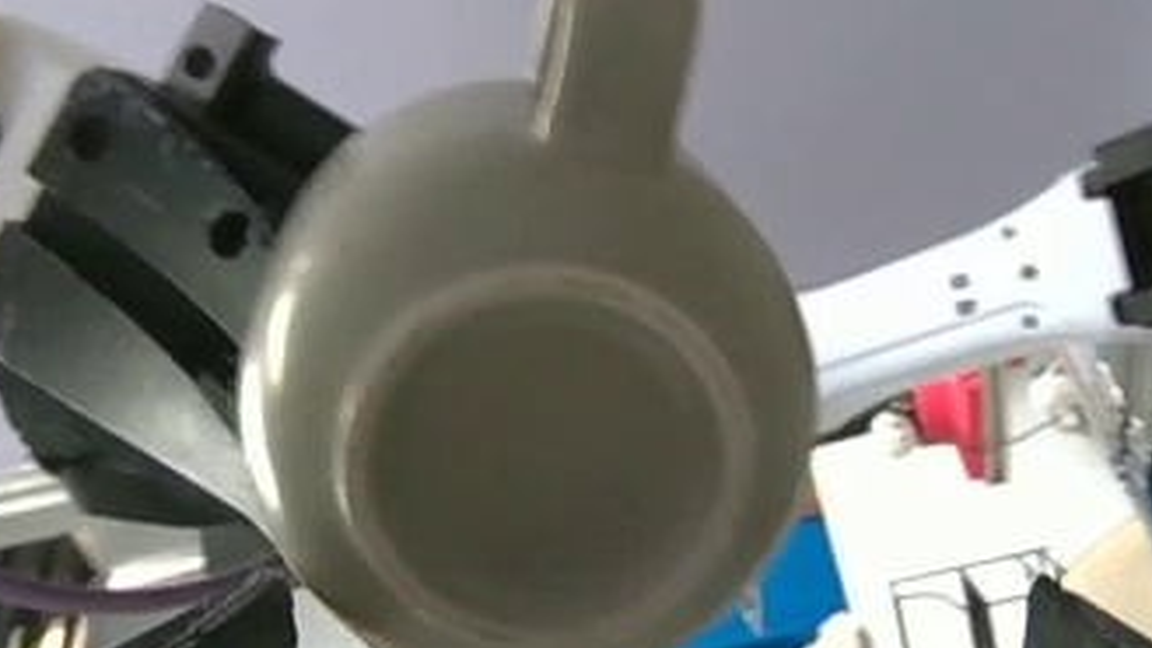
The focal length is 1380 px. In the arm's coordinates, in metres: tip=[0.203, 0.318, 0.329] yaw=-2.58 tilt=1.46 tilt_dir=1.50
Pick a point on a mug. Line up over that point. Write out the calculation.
Mug: at (530, 373)
Where the gripper would land: (682, 599)
Gap right in the image: about -0.029 m
Gap up in the image: about 0.011 m
Image right, in the arm's axes = (cos(yaw), sin(yaw)) = (cos(-2.58), sin(-2.58)) = (-0.846, -0.533)
Image up, in the arm's axes = (-sin(yaw), cos(yaw)) = (0.533, -0.846)
Move = gap right * image right + gap up * image up = -0.029 * (-0.846, -0.533) + 0.011 * (0.533, -0.846) = (0.030, 0.006) m
New position = tip + move = (0.203, 0.318) + (0.030, 0.006) = (0.233, 0.324) m
Length of the move = sqrt(0.030^2 + 0.006^2) = 0.031 m
Lined up before moving (within 0.02 m)? 0.031 >= 0.02, so no
